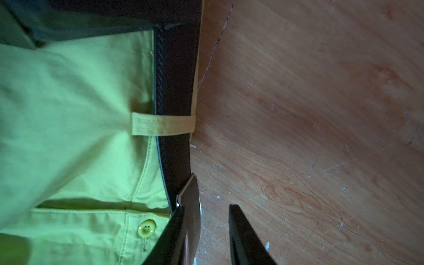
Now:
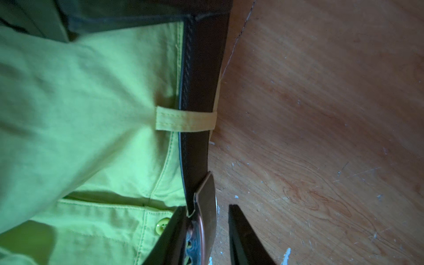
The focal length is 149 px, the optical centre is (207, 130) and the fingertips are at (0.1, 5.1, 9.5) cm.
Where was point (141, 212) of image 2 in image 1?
[123, 216]
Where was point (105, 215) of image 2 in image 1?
[84, 222]
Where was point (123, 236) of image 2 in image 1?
[104, 242]
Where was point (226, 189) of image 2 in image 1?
[208, 190]
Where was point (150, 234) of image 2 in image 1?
[132, 237]
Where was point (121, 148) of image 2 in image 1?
[98, 153]
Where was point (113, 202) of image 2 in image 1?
[92, 208]
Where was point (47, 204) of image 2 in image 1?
[19, 214]
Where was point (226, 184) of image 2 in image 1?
[208, 185]
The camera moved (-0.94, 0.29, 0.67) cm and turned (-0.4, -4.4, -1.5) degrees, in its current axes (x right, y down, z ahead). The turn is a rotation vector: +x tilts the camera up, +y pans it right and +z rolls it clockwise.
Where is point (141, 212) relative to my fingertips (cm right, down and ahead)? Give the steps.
Same point in image 1: (123, 216)
Lens distortion: small
Without the rotation = (123, 216) rotated by (0.4, 4.4, 1.5) degrees = (136, 209)
Parallax in x = 136 − 141 = -5 px, too small to triangulate
Depth by eye ≈ 12.8 cm
Right of the camera ≈ -5.7 cm
Down from the camera ≈ 6.7 cm
Offset = (right, down, depth) − fingertips = (-5.7, 6.7, 12.8) − (0.1, 5.1, 9.5) = (-5.8, 1.6, 3.3) cm
Between the fingers? no
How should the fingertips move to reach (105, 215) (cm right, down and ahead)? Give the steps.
Same point in image 1: (84, 222)
Lens distortion: small
Without the rotation = (84, 222) rotated by (0.4, 4.4, 1.5) degrees = (100, 212)
Parallax in x = 100 − 105 = -5 px, too small to triangulate
Depth by eye ≈ 12.5 cm
Right of the camera ≈ -8.6 cm
Down from the camera ≈ 6.8 cm
Offset = (right, down, depth) − fingertips = (-8.6, 6.8, 12.5) − (0.1, 5.1, 9.5) = (-8.7, 1.7, 3.0) cm
Between the fingers? no
